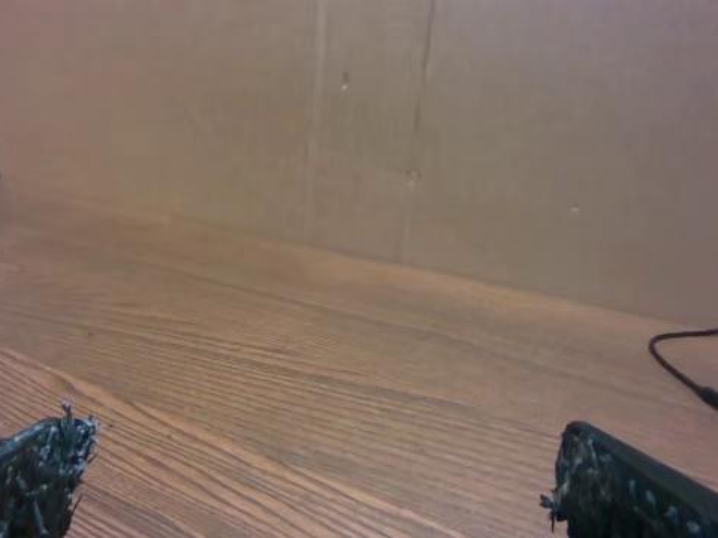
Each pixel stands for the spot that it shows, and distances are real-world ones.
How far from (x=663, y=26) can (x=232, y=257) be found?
53.3 cm

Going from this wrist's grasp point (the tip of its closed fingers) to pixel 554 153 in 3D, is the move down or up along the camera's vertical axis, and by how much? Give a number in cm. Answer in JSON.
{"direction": "up", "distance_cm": 16.3}

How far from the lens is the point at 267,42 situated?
0.624 metres

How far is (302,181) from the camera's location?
674mm

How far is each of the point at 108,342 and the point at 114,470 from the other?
161 millimetres

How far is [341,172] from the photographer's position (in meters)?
0.650

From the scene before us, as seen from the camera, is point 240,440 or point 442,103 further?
point 442,103

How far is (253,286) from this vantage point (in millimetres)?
569

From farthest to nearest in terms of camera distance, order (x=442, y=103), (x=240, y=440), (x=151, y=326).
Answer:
(x=442, y=103)
(x=151, y=326)
(x=240, y=440)

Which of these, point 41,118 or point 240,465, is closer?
point 240,465

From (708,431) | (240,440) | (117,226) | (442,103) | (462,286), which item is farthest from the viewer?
(117,226)

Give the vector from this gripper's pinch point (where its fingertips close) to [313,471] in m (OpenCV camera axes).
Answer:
(-0.024, 0.103, 0.232)

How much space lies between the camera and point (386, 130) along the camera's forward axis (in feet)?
2.001

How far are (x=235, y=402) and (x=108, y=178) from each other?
0.597m

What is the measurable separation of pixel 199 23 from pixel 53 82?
0.323 m

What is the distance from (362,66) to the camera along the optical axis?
0.594 meters

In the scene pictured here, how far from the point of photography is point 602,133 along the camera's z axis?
0.533m

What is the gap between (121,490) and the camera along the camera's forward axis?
11.66 inches

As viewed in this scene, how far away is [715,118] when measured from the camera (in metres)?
0.496

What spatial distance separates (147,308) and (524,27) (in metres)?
0.499

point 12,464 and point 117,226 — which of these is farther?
point 117,226

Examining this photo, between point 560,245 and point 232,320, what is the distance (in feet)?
1.266

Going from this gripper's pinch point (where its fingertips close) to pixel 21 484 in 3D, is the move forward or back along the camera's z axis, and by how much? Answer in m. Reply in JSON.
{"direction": "back", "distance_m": 0.024}

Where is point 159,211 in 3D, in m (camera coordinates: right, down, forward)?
(-0.333, -0.096, 0.785)

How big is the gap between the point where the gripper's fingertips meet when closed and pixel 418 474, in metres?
0.266

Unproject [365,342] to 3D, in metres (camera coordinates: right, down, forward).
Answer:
(0.006, 0.072, 0.477)

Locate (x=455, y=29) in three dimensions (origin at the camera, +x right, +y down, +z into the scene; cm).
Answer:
(10.7, -26.7, 54.5)
